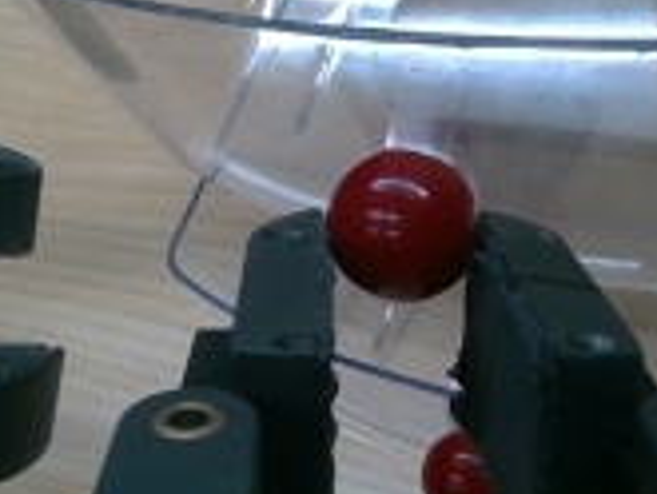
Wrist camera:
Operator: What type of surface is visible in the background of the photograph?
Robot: A light wood-grain surface
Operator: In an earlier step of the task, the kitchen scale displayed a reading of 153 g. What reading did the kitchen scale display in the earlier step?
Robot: 153 g
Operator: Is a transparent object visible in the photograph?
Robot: Yes, it is.
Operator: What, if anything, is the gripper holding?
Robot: The gripper is holding a glossy red ball between its two dark jaws.
Operator: Guess how far the small glossy red ball at x=400, y=225 is from the lens. (in centimeters)
Robot: I'd say 10cm.
